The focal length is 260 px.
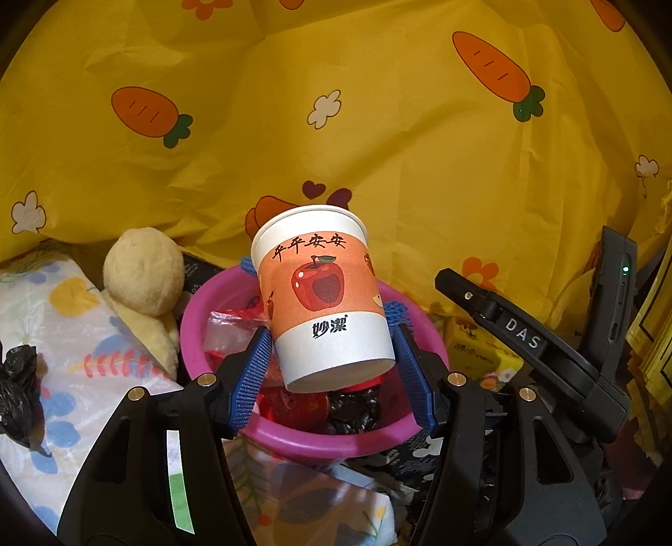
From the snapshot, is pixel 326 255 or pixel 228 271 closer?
pixel 326 255

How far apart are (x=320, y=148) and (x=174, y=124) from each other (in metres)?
0.269

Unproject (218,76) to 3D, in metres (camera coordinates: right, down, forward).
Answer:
(-0.203, -0.341, 0.326)

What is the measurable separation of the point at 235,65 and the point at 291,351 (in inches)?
19.35

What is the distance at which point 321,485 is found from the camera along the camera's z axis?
154mm

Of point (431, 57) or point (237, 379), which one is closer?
point (237, 379)

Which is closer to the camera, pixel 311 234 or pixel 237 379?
pixel 237 379

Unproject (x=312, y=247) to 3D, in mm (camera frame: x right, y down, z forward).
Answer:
(-9, -9, 118)

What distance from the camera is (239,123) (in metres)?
0.400

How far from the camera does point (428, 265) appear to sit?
38.9 cm

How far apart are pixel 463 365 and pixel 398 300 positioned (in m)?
0.178

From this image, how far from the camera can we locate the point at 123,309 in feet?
0.943

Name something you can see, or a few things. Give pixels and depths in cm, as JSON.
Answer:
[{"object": "pink basin", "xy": [293, 441], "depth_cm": 12.0}, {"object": "yellow carrot-print cloth", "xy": [336, 125], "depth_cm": 33.8}, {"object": "paper cup", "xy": [323, 294], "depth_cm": 10.6}, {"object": "plush toy", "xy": [142, 273], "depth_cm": 28.4}]

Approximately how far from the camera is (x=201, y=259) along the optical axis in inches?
19.04

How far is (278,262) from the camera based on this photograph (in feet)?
0.393

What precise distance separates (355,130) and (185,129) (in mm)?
304

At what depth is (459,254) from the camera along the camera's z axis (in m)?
0.359

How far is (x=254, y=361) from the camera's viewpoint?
93 millimetres
